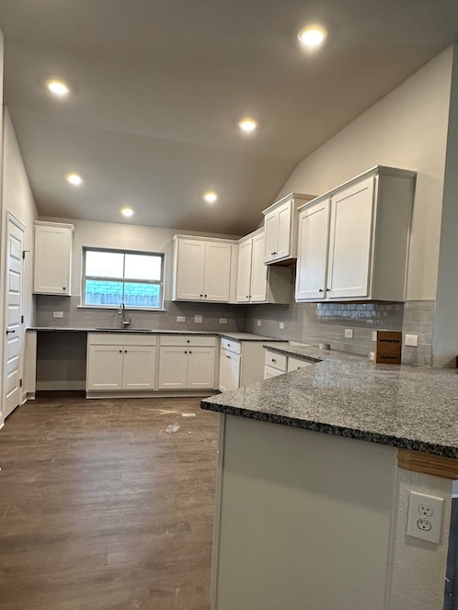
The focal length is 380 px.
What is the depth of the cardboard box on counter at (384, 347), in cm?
265.8
